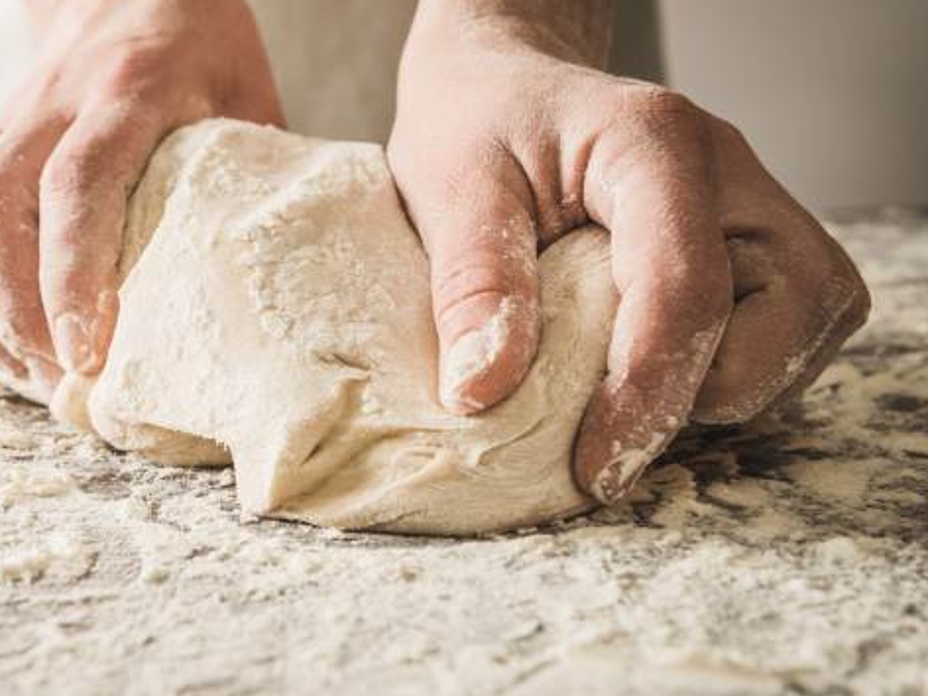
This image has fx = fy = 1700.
What depth does the camera see pixel <478, 510> at? Answer in centimeters. 55.1
In three-dimensional space, how far apart are the raw bread dough @ <329, 345> and pixel <647, 162>? Answer in centimeters. 12.3
Which one's further back, pixel <0, 632> or the raw bread dough @ <329, 345>? raw bread dough @ <329, 345>
